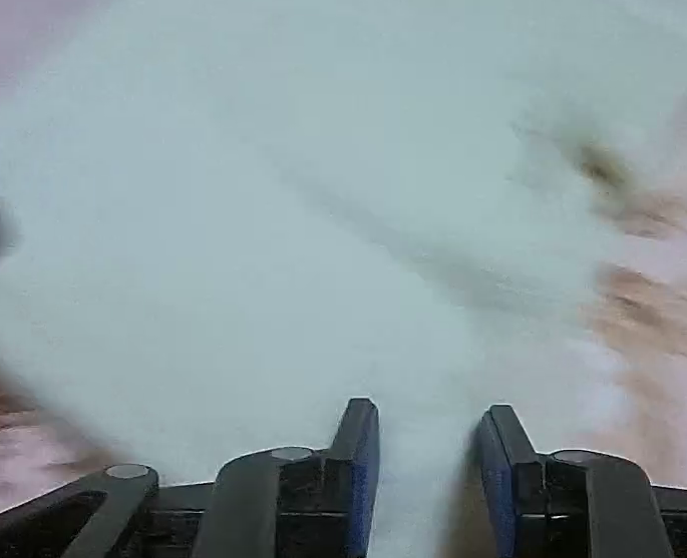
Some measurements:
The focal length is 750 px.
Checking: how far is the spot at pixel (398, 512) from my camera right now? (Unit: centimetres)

12.9 cm

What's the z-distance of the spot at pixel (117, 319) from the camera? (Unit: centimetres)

14.9 cm

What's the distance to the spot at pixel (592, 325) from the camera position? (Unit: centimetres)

17.1 cm

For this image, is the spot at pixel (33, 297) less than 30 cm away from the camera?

yes

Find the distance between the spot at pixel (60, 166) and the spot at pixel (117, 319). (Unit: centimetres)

7.0 cm

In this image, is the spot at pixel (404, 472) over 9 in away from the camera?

no

